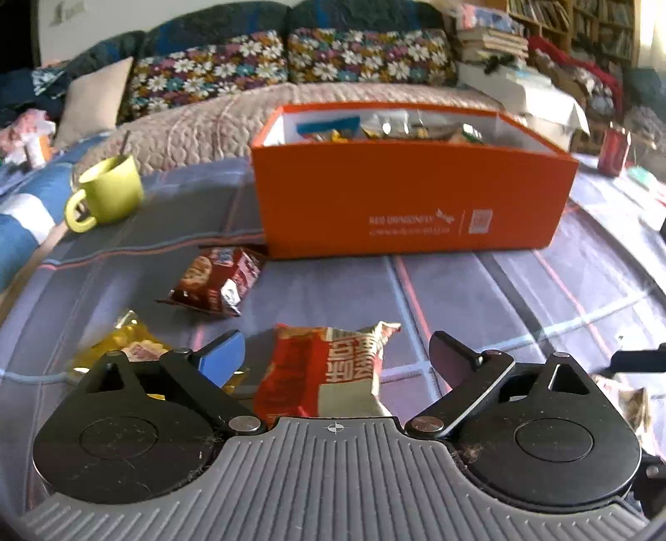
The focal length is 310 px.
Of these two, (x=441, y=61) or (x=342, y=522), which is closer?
(x=342, y=522)

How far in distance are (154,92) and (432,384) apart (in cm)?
139.8

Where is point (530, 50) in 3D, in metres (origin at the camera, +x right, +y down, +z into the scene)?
(0.994, -1.096, 1.106)

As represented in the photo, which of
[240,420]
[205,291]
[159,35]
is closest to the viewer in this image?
[240,420]

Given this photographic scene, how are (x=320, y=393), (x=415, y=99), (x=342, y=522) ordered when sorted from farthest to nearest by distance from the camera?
(x=415, y=99) → (x=320, y=393) → (x=342, y=522)

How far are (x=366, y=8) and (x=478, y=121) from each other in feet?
4.295

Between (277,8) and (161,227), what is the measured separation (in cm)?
139.3

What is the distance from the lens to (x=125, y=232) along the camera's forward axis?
31.9cm

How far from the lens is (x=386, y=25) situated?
1.154m

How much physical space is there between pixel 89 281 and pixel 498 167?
404 millimetres

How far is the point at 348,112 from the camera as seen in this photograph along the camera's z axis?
0.336 metres

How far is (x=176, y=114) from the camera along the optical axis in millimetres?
865

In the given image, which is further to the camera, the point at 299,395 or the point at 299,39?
the point at 299,39

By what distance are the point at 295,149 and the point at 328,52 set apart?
121.3 centimetres

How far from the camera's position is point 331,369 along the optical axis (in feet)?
0.496

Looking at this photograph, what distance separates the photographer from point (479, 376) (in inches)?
3.07

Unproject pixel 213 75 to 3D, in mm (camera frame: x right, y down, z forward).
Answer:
(-523, -766, 1039)

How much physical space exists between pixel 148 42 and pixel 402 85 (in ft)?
4.023

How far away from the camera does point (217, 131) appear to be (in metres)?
0.731

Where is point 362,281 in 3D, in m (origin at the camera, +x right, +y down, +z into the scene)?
(0.018, 0.017, 0.246)

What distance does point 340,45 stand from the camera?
3.664 feet

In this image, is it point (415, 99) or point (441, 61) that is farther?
point (441, 61)

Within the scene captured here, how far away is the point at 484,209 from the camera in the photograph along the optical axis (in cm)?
24.3
